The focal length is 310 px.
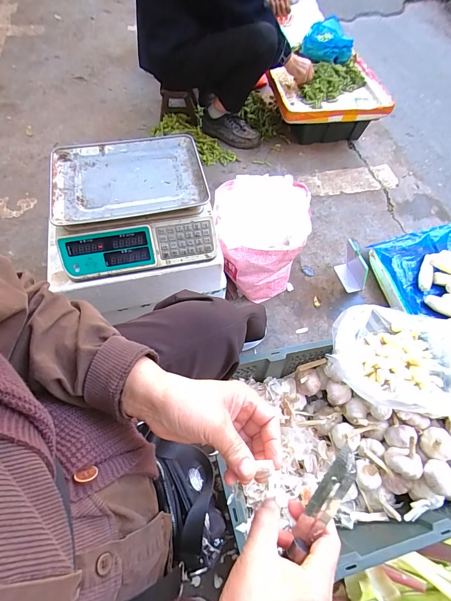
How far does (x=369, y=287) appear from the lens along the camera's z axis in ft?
3.364

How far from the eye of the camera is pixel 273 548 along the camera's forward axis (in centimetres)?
24.2

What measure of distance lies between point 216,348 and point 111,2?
8.715 ft

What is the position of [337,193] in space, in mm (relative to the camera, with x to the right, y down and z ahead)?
(465, -442, 1276)

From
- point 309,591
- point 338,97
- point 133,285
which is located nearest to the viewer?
point 309,591

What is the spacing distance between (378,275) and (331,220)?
30.7 centimetres

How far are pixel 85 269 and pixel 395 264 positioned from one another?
945 mm

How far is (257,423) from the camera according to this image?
0.289m

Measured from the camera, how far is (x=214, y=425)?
10.18 inches

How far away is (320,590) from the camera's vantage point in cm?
22.7

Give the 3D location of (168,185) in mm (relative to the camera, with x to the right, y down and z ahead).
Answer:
(-130, -262, 701)

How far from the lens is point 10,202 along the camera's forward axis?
112.5 centimetres

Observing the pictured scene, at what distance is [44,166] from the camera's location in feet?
3.915

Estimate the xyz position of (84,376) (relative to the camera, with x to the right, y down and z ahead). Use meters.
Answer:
(-0.129, 0.070, 0.281)

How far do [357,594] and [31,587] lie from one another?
0.608 meters

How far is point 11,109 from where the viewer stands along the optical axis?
4.640 ft

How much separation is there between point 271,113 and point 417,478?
5.026 feet

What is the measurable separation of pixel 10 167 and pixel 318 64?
4.453ft

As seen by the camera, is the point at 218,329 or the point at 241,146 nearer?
the point at 218,329

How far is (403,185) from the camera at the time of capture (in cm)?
132.1

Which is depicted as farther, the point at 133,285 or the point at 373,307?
the point at 133,285

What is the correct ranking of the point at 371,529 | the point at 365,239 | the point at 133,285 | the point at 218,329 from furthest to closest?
the point at 365,239 > the point at 133,285 > the point at 371,529 > the point at 218,329

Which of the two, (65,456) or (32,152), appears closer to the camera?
(65,456)
